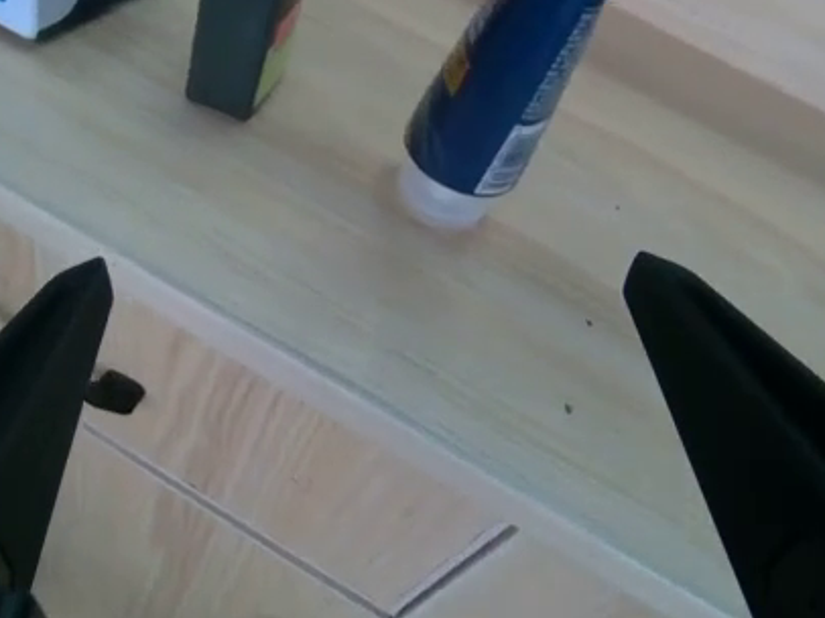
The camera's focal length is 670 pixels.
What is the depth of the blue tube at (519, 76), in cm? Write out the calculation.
Real size ≈ 4.4 cm
Opposite edges: (456, 45), (559, 97)
Size in the image = √((559 − 456)² + (97 − 45)²) = 115 px
Depth = focal length × real size / size in the image = 670 × 4.4 / 115 = 25.6 cm
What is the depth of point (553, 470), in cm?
25.8
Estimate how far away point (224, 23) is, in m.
0.30
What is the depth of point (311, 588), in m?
0.39
